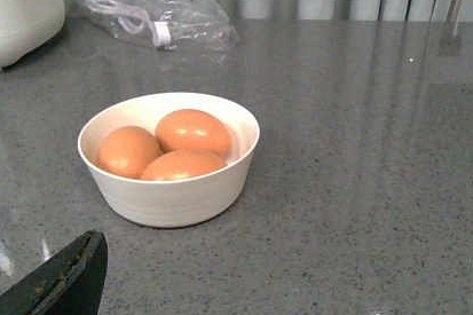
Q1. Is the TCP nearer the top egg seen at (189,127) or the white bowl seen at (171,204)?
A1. the white bowl

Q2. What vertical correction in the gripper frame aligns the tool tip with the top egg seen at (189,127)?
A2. down 84 mm

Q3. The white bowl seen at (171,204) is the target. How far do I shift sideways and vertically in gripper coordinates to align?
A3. left 53 mm, down 96 mm

